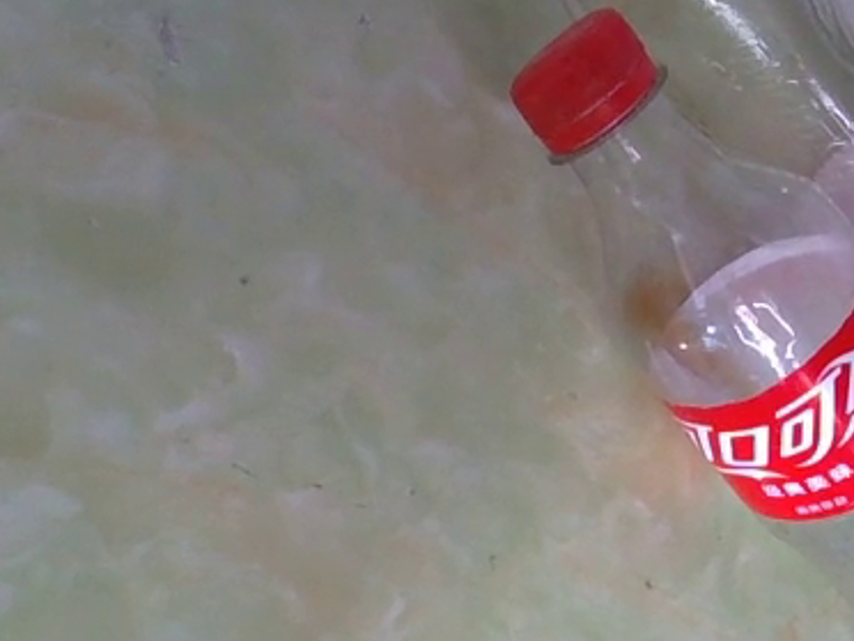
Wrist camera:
| the red cap at (x=593, y=76) grip opening (cm) | 2.9 |
| the red cap at (x=593, y=76) ↔ the bottle at (x=786, y=359) distance (cm) | 7.5 |
